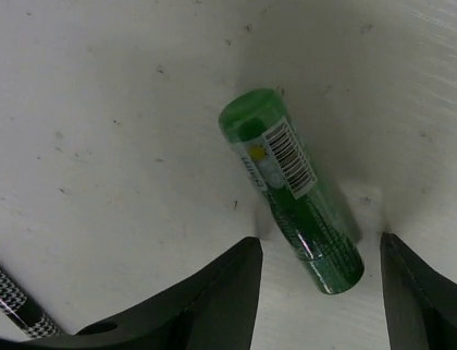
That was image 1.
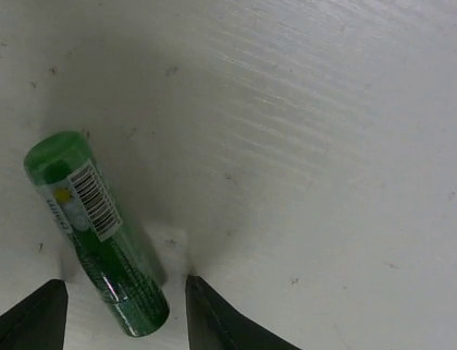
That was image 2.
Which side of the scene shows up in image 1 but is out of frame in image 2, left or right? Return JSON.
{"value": "left"}

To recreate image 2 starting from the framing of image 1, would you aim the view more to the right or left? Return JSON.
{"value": "right"}

